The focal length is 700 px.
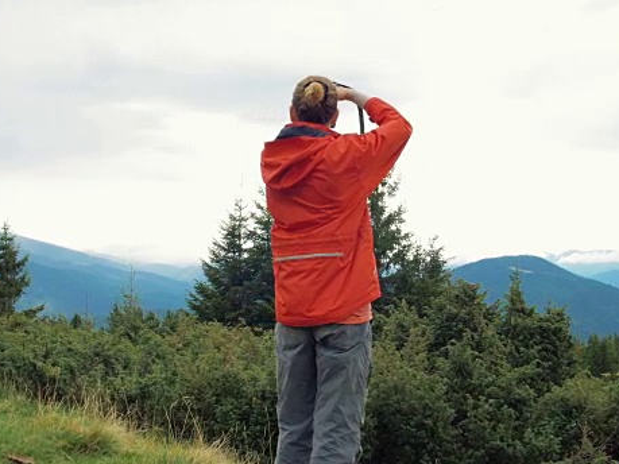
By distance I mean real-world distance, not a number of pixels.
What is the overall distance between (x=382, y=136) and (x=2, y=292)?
116 feet

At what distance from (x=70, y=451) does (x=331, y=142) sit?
3499 millimetres

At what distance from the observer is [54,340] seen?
9295 millimetres

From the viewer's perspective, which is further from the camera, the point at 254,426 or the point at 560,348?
the point at 560,348

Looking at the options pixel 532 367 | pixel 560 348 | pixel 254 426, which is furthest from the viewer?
pixel 560 348

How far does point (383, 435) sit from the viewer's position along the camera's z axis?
752 centimetres

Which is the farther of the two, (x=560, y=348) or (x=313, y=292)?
(x=560, y=348)

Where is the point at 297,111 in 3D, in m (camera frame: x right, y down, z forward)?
(-0.06, -0.62, 3.61)

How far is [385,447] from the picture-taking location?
7.55 meters

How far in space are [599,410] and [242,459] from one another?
521 cm

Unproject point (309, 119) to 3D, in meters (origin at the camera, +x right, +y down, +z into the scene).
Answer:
(0.00, -0.58, 3.60)

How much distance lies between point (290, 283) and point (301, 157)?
632mm

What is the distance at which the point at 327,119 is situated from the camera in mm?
3624

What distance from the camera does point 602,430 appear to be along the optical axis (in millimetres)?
9244

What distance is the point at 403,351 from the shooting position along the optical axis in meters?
9.58

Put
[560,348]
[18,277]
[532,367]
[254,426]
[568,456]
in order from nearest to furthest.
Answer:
1. [254,426]
2. [568,456]
3. [532,367]
4. [560,348]
5. [18,277]

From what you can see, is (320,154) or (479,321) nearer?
(320,154)

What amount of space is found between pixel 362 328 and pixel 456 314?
403 inches

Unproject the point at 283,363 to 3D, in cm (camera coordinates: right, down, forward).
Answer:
(-13, 68, 361)

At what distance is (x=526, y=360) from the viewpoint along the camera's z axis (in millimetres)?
12905

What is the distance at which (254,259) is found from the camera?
3741 centimetres

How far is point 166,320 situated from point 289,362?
14.9 metres

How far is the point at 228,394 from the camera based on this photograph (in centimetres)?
749
